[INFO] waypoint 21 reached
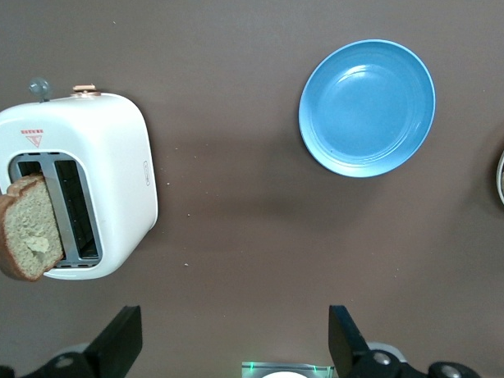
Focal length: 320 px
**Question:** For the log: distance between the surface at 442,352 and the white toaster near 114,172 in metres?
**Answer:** About 0.715 metres, straight-line.

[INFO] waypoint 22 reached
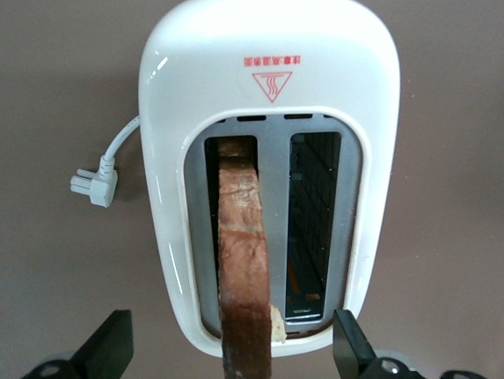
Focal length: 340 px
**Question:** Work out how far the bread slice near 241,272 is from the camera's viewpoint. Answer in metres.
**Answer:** Its depth is about 0.125 metres.

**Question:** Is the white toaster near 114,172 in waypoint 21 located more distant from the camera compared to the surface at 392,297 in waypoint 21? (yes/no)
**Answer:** No

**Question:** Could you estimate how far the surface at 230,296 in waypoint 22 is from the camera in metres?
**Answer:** Somewhere near 0.123 metres.

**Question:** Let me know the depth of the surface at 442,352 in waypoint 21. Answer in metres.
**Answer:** About 0.643 metres from the camera.

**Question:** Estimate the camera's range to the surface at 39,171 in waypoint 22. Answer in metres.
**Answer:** It's roughly 0.324 metres from the lens.

